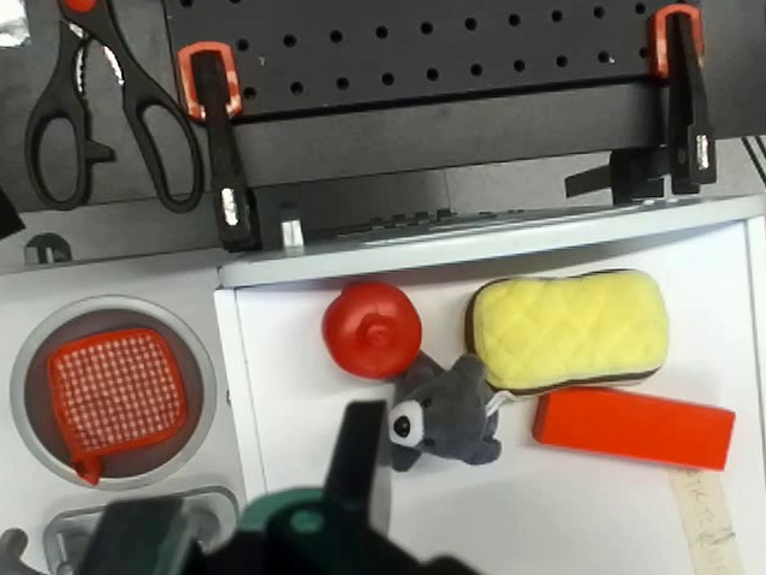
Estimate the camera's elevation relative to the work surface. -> 0.521 meters
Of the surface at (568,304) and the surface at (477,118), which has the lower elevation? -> The surface at (477,118)
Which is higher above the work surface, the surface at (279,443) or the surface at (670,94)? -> The surface at (279,443)
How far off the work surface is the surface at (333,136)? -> 0.000 meters
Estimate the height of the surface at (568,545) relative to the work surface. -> 0.139 meters
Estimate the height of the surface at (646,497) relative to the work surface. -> 0.139 meters
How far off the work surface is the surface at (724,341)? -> 0.138 meters
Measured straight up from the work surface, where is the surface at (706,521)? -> 0.141 meters
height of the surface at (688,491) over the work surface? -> 0.140 meters
